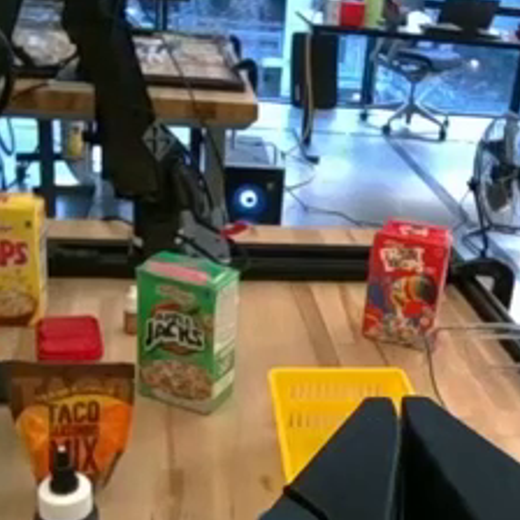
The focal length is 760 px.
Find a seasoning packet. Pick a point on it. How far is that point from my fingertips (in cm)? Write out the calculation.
Where the fingertips would meet: at (414, 439), depth ≈ 10.9 cm
Seasoning packet: at (70, 395), depth ≈ 48.6 cm
Forward = object depth − fingertip depth = 48.6 − 10.9 = 37.7 cm
Right of the fingertips ≈ -18.3 cm
Down from the fingertips ≈ 3.7 cm
Straight-line distance = √(forward² + right² + down²) = √(37.7² + (-18.3)² + 3.7²) = 42.1 cm
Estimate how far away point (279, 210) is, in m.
2.576
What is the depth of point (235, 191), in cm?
251.0
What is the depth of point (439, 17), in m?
3.918
